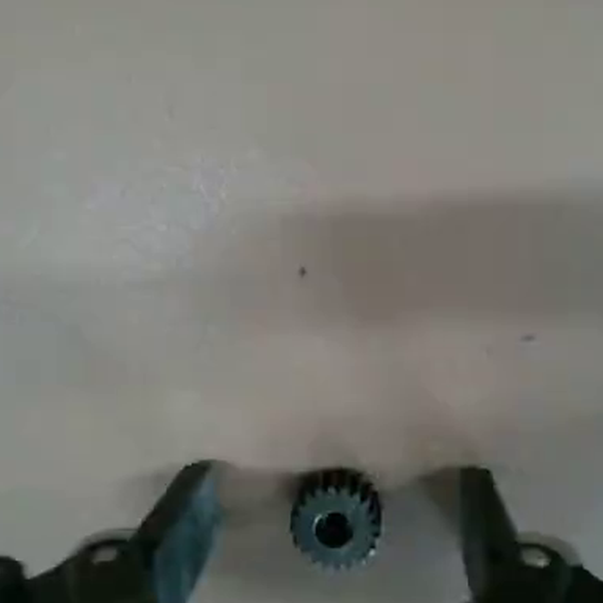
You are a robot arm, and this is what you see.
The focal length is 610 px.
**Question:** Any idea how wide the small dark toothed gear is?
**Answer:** 21 millimetres

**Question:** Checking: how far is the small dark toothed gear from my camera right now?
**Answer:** 144 millimetres

